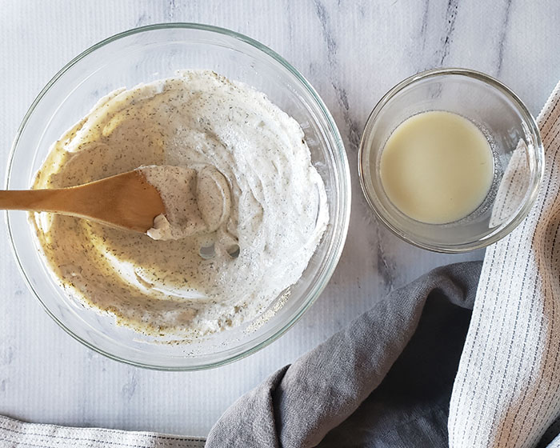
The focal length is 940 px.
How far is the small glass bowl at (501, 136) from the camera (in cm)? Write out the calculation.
Edge pixels: (357, 160), (544, 160)
Actual size ~ 12.2 cm
Size in pixels = 544 - 357 = 187 px
Distance = focal length * actual size / size in pixels = 940 * 12.2 / 187 = 61.3 cm
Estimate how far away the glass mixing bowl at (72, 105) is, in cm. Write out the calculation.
Edge pixels: (179, 23), (179, 371)
Actual size ~ 22.5 cm
Size in pixels = 371 - 23 = 348 px
Distance = focal length * actual size / size in pixels = 940 * 22.5 / 348 = 60.8 cm
